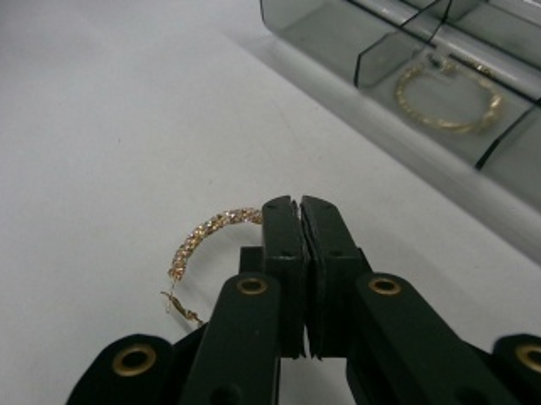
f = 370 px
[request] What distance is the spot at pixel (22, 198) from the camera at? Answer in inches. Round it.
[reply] 6 inches.
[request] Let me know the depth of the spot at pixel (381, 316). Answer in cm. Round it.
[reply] Around 6 centimetres.
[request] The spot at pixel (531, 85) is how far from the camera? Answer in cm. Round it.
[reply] 16 centimetres.
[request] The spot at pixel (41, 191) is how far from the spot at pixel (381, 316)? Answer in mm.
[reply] It's about 148 millimetres.
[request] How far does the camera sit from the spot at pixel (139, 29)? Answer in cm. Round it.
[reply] 20 centimetres or so.
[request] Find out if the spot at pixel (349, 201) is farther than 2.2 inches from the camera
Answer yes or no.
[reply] yes
